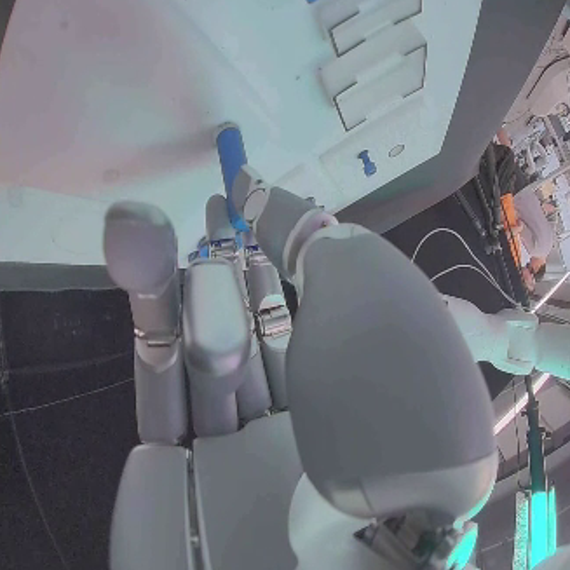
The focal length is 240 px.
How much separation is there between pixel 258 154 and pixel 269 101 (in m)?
0.04

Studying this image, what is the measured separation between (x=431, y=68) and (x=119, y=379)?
0.85m

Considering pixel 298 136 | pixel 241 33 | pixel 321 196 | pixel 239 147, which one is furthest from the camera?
pixel 321 196

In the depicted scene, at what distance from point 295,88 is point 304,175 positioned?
9.6cm

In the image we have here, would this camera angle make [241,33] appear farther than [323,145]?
No

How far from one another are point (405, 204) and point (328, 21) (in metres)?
0.47

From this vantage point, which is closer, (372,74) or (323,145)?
(372,74)

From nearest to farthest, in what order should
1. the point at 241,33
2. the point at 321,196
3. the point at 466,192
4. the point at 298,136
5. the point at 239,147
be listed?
1. the point at 241,33
2. the point at 239,147
3. the point at 298,136
4. the point at 321,196
5. the point at 466,192

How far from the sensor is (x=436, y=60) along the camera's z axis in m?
0.12

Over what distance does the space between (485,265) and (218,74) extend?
0.81m

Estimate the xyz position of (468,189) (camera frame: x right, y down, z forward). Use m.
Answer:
(0.593, -0.248, 0.589)

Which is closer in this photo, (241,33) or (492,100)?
(241,33)

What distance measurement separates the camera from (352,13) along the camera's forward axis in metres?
0.08

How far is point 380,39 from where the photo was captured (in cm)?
9.4

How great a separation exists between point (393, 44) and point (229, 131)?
0.345ft

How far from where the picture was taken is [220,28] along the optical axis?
0.265 feet

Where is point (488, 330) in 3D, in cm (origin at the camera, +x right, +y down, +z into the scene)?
(36.3, 7.2, 31.9)

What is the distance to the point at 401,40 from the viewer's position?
9.4 centimetres

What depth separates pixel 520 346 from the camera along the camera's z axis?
0.31m

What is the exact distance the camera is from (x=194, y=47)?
8.4cm

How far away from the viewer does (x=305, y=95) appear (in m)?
0.14

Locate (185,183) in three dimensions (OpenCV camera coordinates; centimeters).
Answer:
(-7.6, -6.0, 16.3)

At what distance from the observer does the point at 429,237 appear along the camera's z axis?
638 mm
